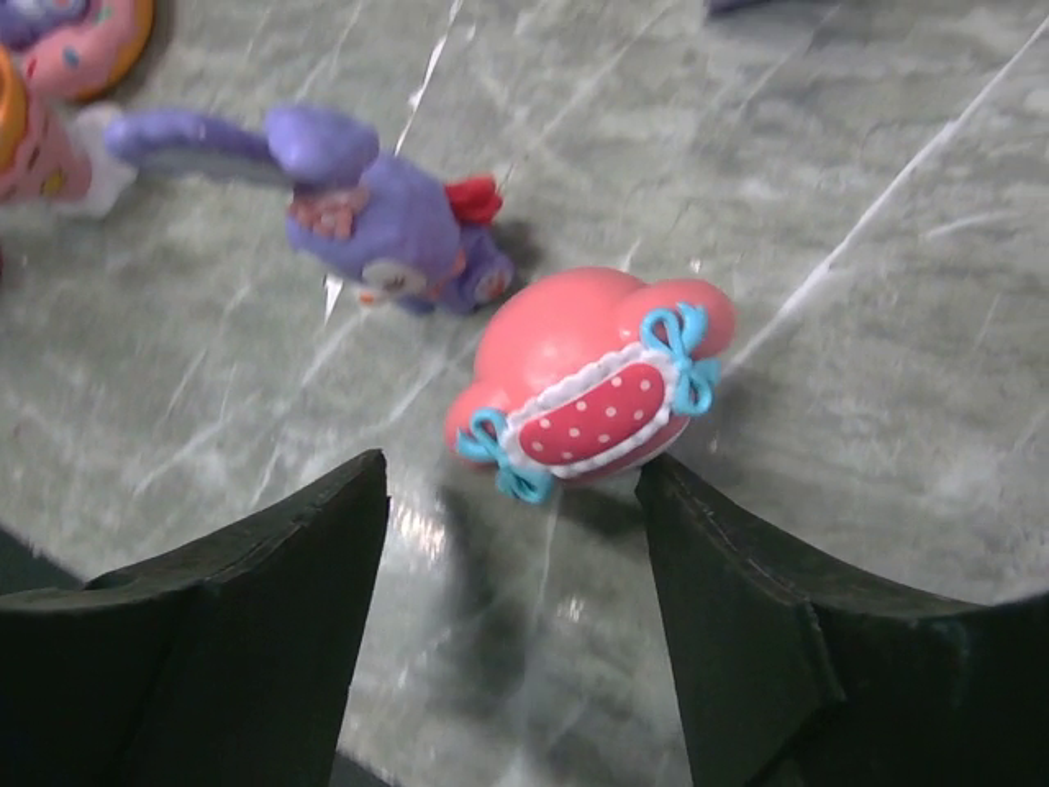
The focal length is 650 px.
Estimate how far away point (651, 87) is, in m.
0.167
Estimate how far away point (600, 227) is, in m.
0.165
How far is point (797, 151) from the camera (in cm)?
15.4
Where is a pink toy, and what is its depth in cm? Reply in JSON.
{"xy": [595, 364], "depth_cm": 10.9}
